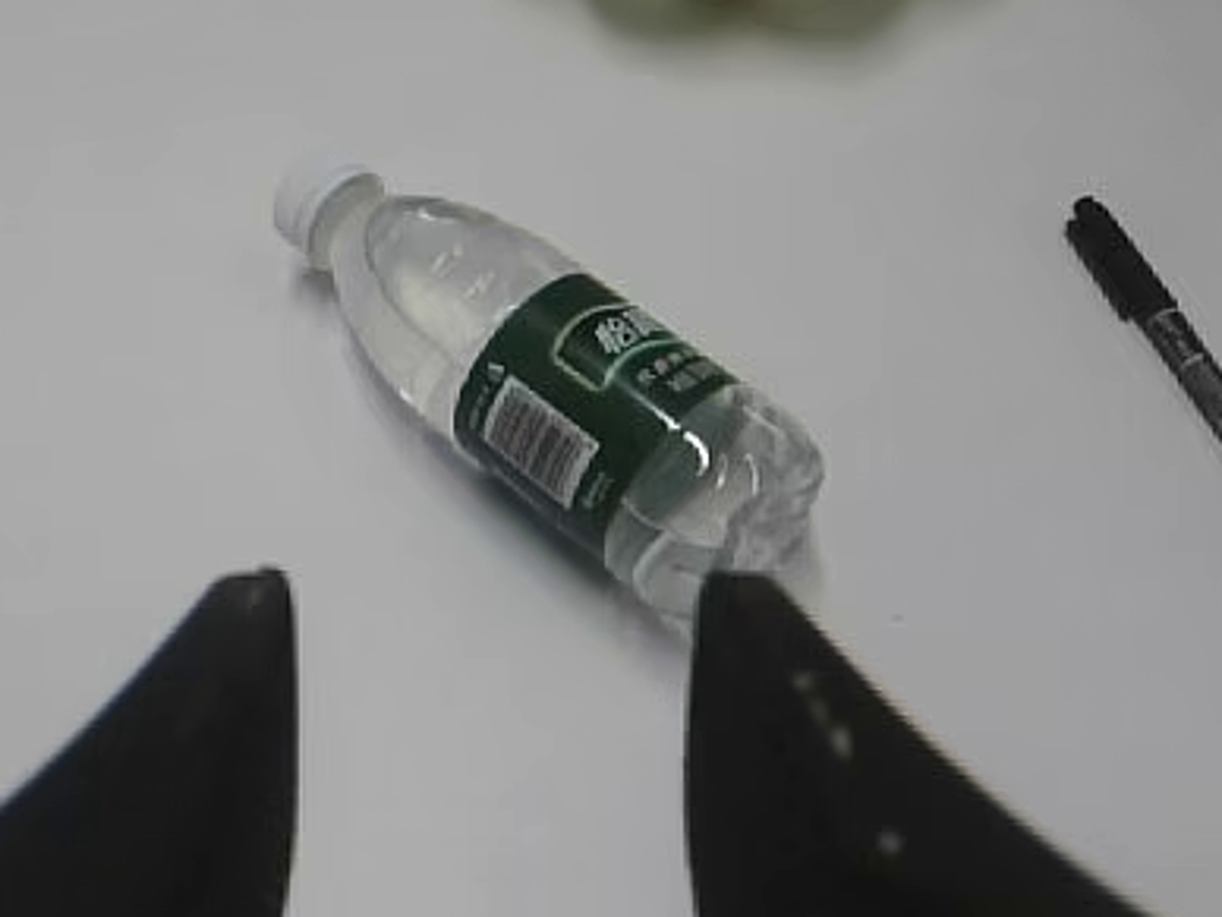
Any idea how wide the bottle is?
5.5 centimetres or so.

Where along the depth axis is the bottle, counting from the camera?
36.7 centimetres, roughly.

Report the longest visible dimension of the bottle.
Around 18.0 centimetres, longest side.

